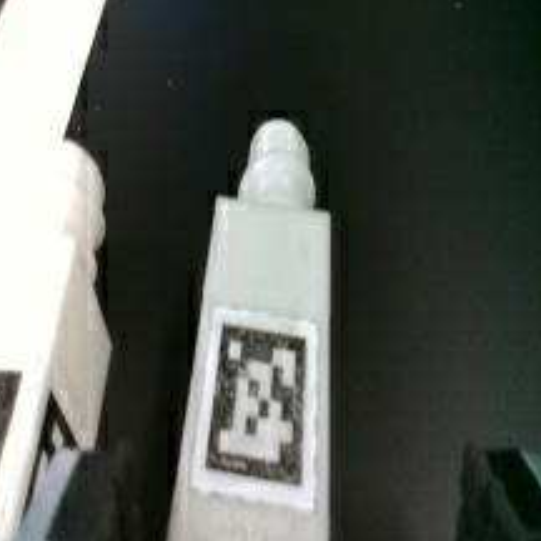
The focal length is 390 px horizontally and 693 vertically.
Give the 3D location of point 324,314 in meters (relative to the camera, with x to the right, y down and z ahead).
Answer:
(0.013, 0.006, 0.094)

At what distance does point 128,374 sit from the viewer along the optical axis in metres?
0.121

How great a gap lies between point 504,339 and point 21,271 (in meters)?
0.140

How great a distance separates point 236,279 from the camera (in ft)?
0.319

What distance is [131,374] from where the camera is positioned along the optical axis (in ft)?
0.397

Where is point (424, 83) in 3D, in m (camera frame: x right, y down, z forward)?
(0.068, -0.046, 0.174)

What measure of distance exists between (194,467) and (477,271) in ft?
0.351

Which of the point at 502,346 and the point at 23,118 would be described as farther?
the point at 23,118

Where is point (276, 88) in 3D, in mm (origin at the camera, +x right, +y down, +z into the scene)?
(3, -44, 171)

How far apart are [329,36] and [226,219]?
0.346ft

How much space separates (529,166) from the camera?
157 mm

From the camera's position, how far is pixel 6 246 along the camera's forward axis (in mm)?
98

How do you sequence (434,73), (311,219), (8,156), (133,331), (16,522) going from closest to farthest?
(16,522) < (311,219) < (133,331) < (8,156) < (434,73)

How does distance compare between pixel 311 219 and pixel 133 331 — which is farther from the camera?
pixel 133 331

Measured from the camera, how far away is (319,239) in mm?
102

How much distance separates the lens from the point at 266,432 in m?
0.083

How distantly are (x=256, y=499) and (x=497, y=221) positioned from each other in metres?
0.116

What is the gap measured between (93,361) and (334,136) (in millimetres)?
101

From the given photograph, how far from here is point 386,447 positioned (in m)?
0.115

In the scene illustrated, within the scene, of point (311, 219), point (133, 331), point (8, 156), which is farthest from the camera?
point (8, 156)

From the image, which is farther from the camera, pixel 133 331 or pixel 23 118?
pixel 23 118

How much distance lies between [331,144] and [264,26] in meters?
0.053

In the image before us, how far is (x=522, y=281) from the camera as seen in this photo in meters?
0.137
